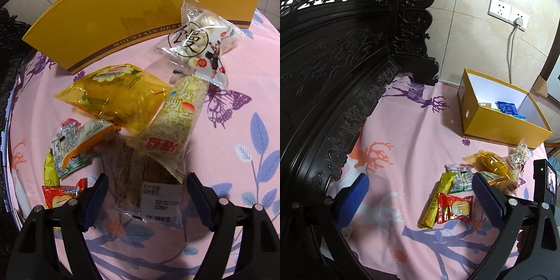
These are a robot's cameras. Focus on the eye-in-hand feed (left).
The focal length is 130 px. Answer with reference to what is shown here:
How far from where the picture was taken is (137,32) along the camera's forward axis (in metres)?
0.136

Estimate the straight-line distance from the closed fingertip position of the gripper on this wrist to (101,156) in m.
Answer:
0.062

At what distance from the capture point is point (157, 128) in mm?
85

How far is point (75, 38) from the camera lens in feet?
0.389

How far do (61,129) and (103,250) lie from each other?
184mm

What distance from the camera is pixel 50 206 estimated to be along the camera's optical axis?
0.136m

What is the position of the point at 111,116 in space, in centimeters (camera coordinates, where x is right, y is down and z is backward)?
(-2.5, -2.0, -11.0)

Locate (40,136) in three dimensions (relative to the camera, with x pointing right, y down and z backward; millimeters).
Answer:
(-188, -8, -198)

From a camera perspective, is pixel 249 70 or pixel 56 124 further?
pixel 56 124

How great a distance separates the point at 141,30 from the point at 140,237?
259mm

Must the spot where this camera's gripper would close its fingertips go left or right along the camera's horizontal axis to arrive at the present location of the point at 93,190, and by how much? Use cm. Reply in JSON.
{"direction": "left", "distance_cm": 4.3}

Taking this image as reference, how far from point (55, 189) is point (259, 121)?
0.258 metres

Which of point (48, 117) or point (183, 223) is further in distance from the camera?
point (48, 117)

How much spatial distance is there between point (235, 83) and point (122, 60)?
149 millimetres

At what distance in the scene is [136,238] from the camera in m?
0.125

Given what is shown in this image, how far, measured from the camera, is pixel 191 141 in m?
0.122

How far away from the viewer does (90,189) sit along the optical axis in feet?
0.283

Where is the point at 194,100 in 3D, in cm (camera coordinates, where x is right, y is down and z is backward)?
(4.1, -3.0, -9.1)

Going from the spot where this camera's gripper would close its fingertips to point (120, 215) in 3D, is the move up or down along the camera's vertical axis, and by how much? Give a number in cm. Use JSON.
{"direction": "down", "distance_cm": 4.9}

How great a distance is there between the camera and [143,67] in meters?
0.149

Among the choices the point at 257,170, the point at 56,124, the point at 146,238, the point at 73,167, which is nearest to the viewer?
the point at 257,170

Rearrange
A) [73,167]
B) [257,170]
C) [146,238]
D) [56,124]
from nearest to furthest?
[257,170] → [146,238] → [73,167] → [56,124]

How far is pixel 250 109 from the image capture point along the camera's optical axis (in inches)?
4.09

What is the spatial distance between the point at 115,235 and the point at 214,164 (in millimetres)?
144

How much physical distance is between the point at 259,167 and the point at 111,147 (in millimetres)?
167

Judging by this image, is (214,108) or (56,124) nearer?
(214,108)

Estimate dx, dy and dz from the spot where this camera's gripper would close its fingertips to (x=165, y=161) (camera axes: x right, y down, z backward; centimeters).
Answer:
(0.6, -2.4, 4.9)
